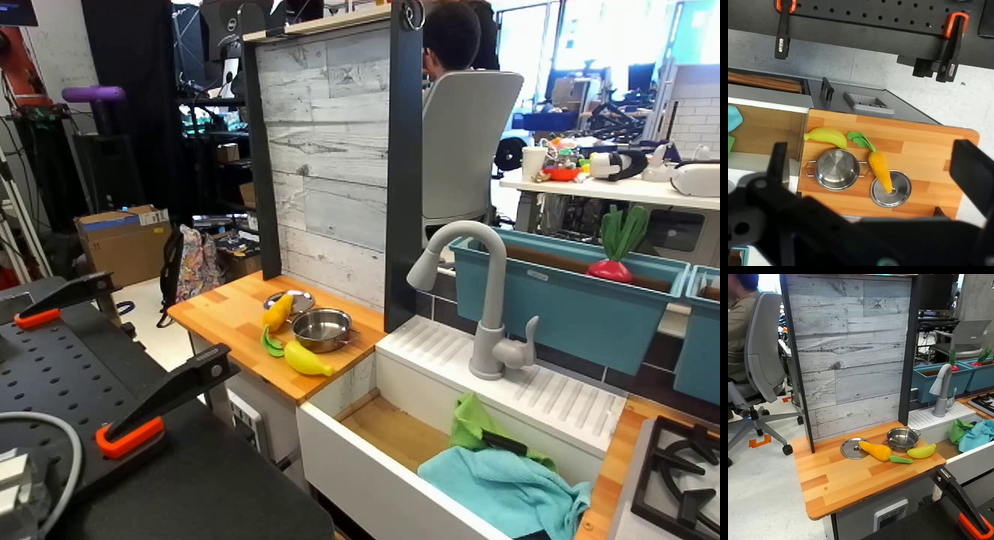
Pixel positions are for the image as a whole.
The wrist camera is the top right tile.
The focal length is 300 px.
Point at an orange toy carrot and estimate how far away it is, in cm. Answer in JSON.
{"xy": [879, 168], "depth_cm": 67.7}
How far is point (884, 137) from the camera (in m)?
0.689
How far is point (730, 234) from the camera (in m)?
0.114
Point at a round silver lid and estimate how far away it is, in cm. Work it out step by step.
Location: (902, 192)
Endpoints: (872, 199), (909, 180)
Size in the image = √((909 − 872)² + (199 − 180)²) = 42 px
Actual size ≈ 10.0 cm
Distance = focal length × actual size / size in the image = 300 × 10.0 / 42 = 71.4 cm
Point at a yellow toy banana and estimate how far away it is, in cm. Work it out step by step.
Location: (826, 136)
Endpoints: (807, 132), (847, 140)
Size in the image = √((847 − 807)² + (140 − 132)²) = 41 px
Actual size ≈ 8.9 cm
Distance = focal length × actual size / size in the image = 300 × 8.9 / 41 = 65.1 cm
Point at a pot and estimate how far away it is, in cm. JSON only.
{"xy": [837, 168], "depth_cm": 69.3}
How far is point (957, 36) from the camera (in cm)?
51.7
